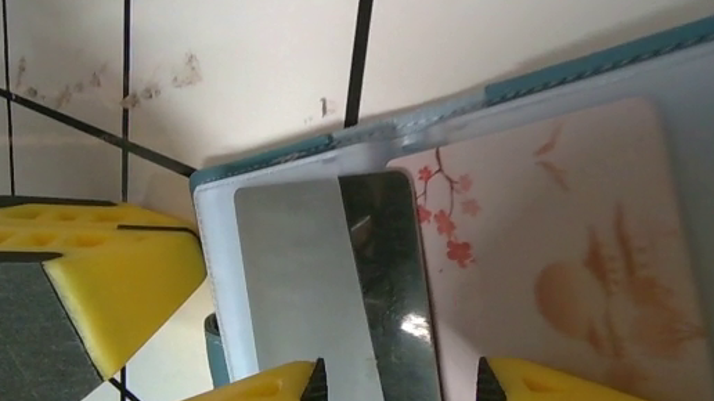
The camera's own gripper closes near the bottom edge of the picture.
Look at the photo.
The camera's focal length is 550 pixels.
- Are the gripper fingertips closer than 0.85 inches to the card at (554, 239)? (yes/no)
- no
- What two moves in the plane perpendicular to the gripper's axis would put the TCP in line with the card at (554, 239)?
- right by 1.0 inches, then up by 1.0 inches
